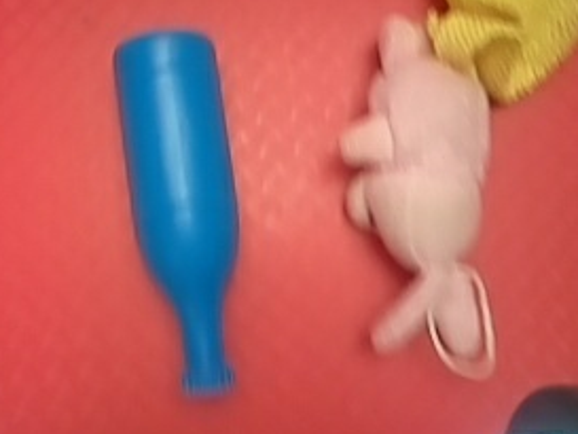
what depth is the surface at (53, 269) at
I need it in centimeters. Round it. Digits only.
24
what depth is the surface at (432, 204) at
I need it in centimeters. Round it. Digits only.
23
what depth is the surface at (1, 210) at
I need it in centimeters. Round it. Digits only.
24
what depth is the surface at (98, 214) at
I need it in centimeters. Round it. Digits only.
24
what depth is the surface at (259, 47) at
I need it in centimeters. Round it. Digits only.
25
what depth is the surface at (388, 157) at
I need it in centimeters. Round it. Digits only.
23
